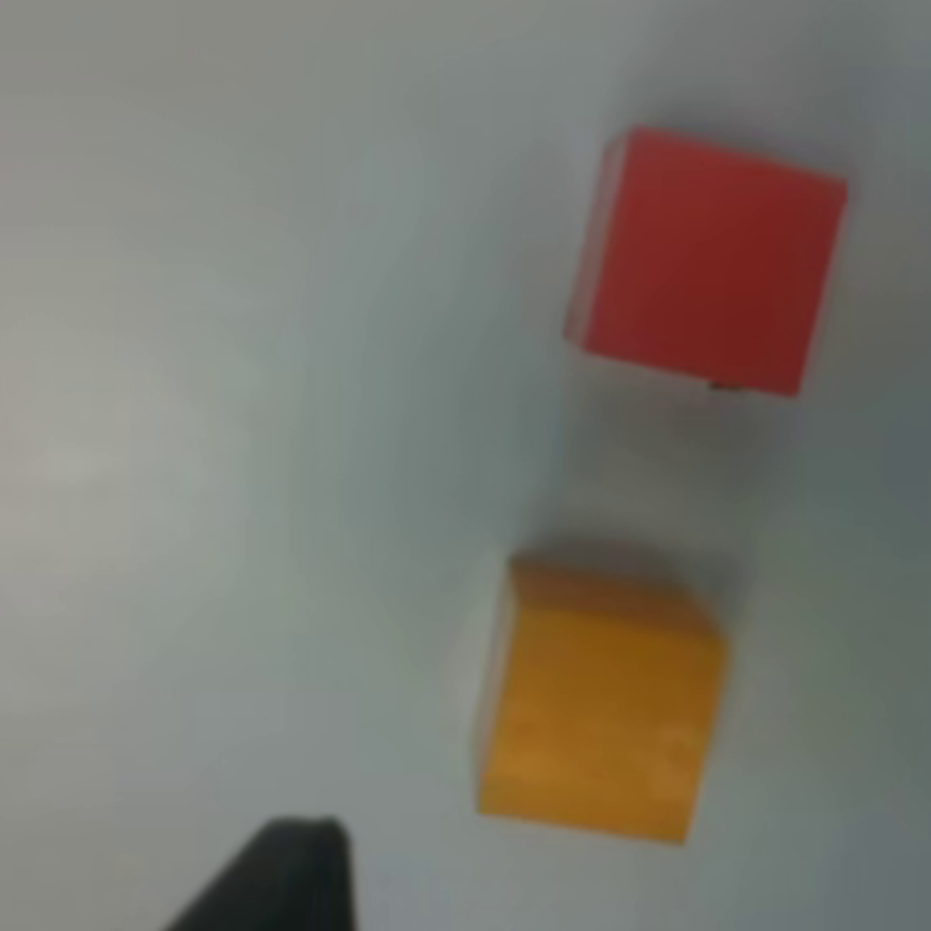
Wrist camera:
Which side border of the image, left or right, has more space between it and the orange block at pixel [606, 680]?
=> left
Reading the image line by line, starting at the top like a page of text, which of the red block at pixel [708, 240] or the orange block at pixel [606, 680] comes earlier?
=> the red block
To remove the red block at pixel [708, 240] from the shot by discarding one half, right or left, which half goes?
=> right
